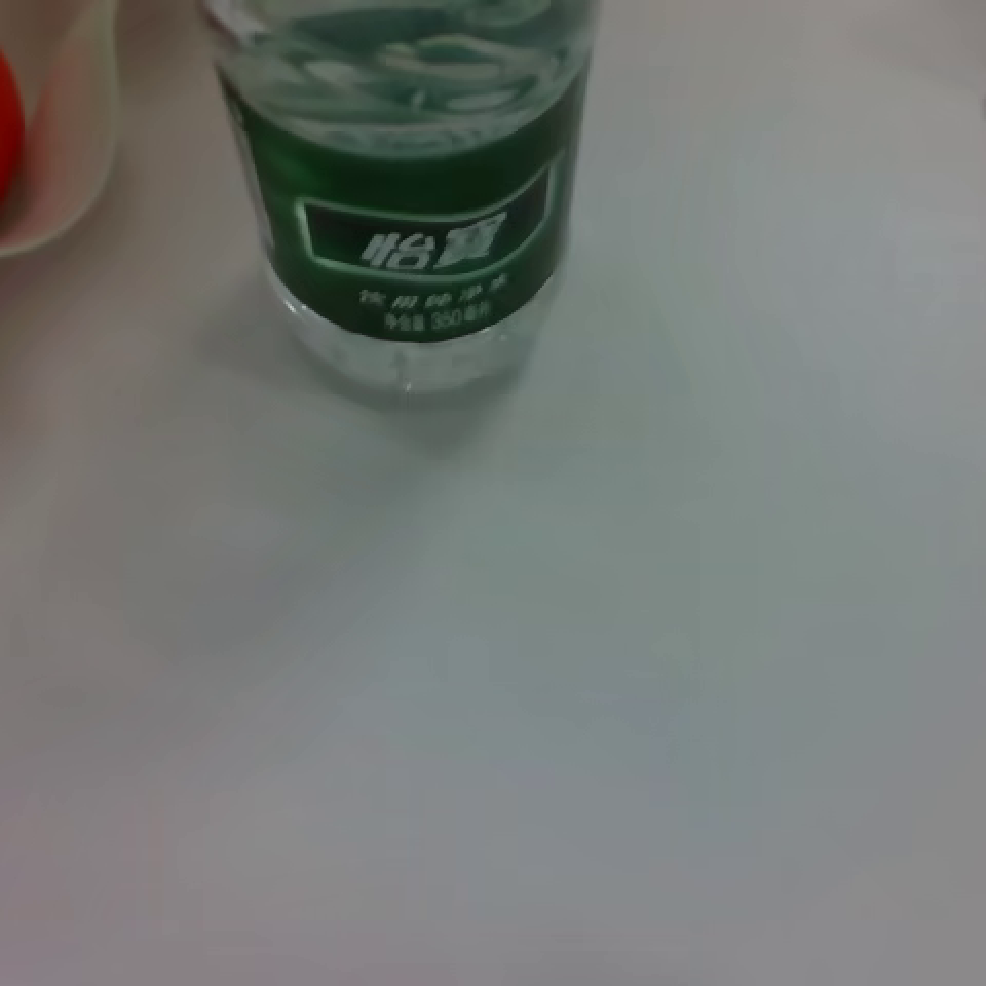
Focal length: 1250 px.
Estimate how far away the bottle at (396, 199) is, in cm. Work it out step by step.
Actual span ≈ 5.3 cm
Opposite edges: (253, 199), (572, 199)
Span in the image = 572 - 253 = 319 px
Distance = focal length × actual span / span in the image = 1250 × 5.3 / 319 = 20.8 cm
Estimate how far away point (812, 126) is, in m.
0.283
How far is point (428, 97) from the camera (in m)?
0.171
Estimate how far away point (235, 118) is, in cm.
19.0
